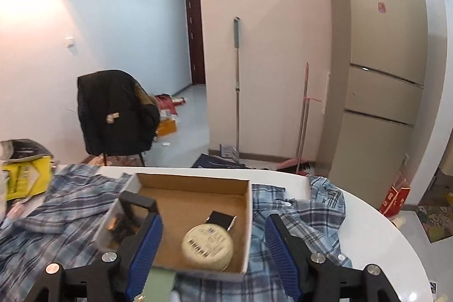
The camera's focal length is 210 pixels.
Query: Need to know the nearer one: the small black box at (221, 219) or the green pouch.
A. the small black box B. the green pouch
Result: B. the green pouch
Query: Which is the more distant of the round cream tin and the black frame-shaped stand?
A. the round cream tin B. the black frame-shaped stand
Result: B. the black frame-shaped stand
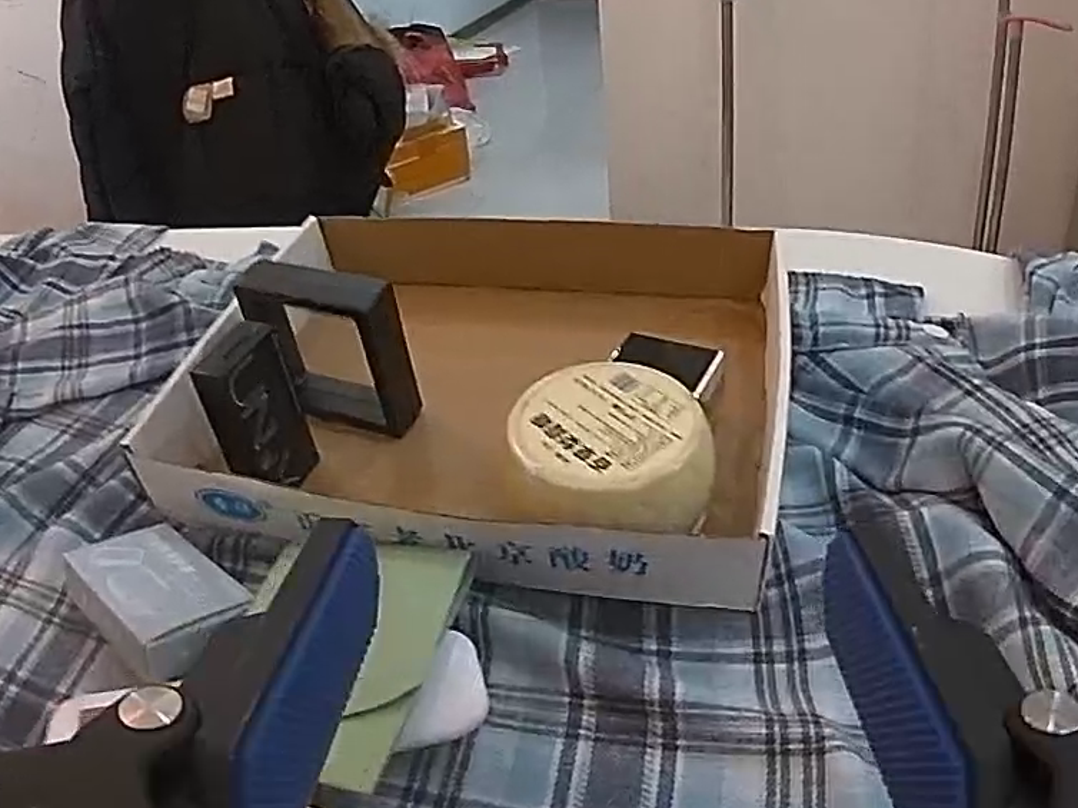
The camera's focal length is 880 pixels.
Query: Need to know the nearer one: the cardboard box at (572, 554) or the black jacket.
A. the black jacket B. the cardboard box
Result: B. the cardboard box
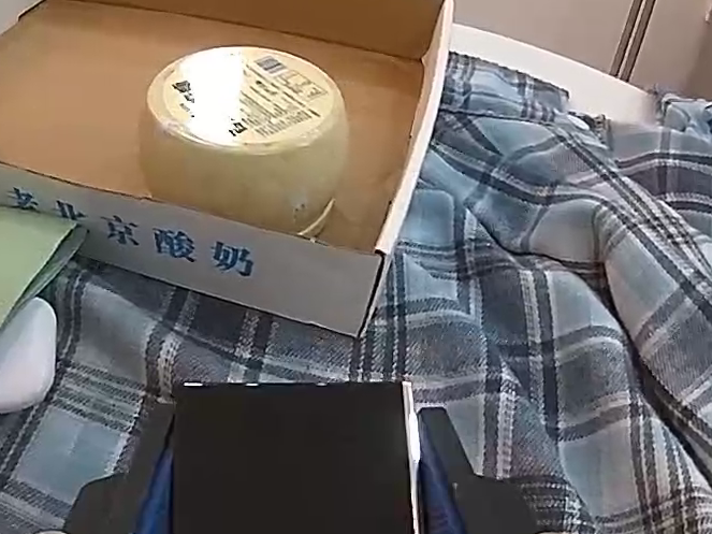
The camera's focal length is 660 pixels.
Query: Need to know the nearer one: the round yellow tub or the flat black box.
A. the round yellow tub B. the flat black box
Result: B. the flat black box
